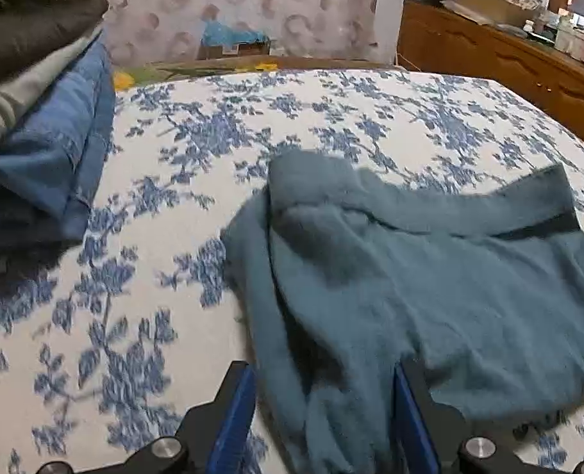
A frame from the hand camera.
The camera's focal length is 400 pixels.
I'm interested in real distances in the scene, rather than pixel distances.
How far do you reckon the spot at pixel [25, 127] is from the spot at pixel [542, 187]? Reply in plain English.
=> The spot at pixel [542, 187] lies at a distance from the spot at pixel [25, 127] of about 0.30 m.
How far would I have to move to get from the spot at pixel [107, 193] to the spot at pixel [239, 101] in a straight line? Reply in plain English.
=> The distance from the spot at pixel [107, 193] to the spot at pixel [239, 101] is 0.17 m.
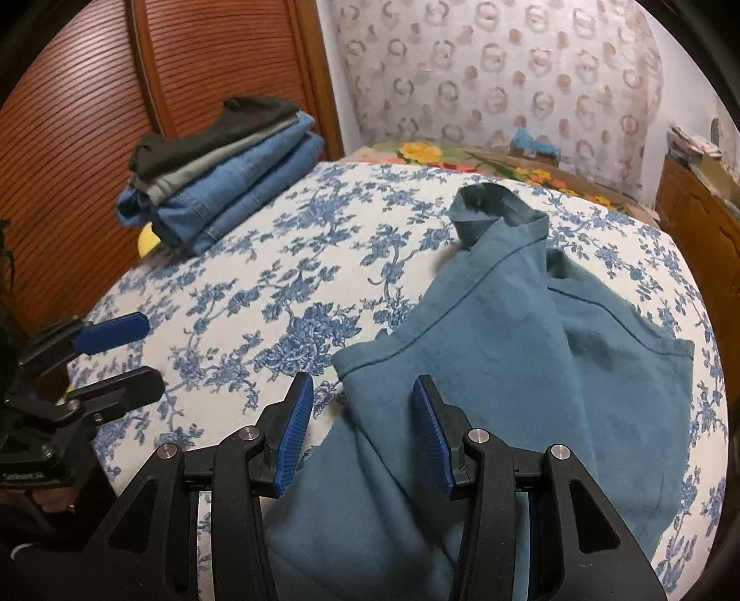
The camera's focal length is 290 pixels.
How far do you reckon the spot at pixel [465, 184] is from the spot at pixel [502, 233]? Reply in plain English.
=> The spot at pixel [502, 233] lies at a distance from the spot at pixel [465, 184] of about 0.18 m.
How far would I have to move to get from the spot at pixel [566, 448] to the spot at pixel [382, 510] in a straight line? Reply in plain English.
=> The distance from the spot at pixel [566, 448] to the spot at pixel [382, 510] is 0.08 m.
